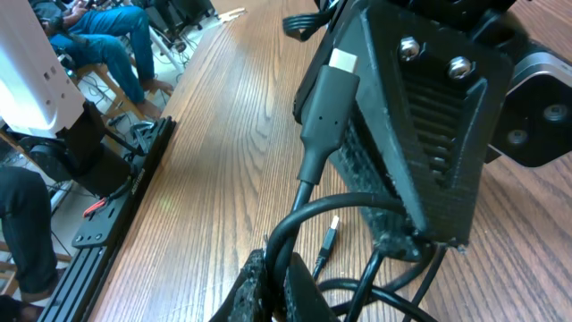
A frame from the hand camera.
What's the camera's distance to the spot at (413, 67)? approximately 0.102 meters
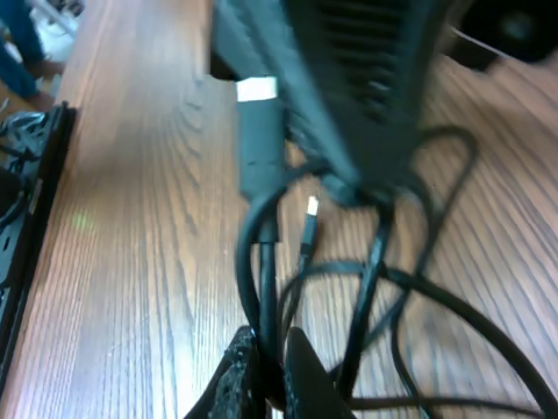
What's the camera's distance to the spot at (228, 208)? approximately 0.314 meters
